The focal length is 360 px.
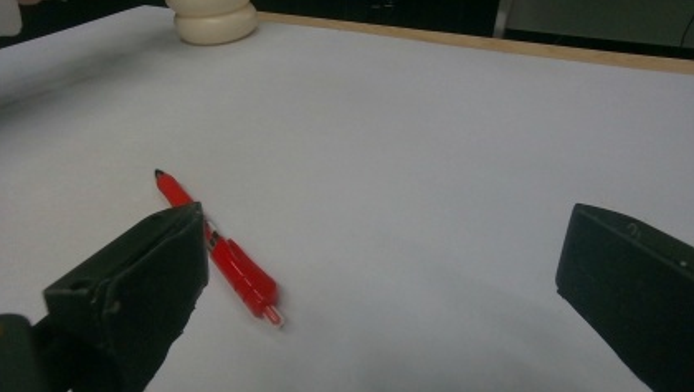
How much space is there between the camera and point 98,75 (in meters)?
0.388

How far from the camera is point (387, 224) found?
0.198 metres

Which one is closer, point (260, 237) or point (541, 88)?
point (260, 237)

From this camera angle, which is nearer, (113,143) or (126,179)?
(126,179)

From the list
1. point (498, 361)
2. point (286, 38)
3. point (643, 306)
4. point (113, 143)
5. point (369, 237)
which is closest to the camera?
point (643, 306)

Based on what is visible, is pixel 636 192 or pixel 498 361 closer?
pixel 498 361

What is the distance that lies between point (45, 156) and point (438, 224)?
0.293m

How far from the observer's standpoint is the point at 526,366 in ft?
0.452

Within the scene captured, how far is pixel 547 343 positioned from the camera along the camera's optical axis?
0.144 meters

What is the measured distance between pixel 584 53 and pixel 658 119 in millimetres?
173

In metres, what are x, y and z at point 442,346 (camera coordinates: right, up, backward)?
(0.039, -0.061, -0.146)

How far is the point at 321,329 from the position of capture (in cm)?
15.4

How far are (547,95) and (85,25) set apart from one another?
64.0cm

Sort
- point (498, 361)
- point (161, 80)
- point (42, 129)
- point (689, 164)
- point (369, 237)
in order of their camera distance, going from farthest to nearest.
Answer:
point (161, 80), point (42, 129), point (689, 164), point (369, 237), point (498, 361)

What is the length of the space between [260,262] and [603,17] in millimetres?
1637

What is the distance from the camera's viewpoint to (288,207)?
0.696ft

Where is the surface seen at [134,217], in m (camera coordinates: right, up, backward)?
(-0.127, -0.013, -0.213)

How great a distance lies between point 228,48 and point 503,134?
327 millimetres

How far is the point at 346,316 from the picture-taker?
158mm

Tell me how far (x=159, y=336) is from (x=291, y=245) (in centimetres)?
12.3

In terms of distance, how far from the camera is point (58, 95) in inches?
13.96

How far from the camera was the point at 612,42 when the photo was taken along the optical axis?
1350 mm

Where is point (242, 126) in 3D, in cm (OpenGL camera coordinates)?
(-8.3, 5.5, -28.5)
